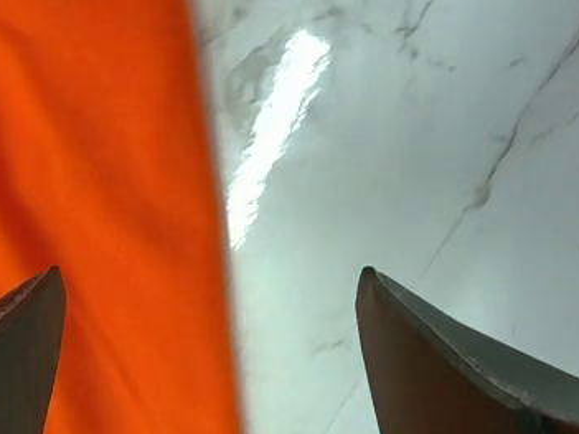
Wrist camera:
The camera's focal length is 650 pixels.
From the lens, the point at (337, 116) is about 18.5 cm away.
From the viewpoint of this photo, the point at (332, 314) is 20.0 cm away.
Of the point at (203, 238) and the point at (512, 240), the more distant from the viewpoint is the point at (203, 238).
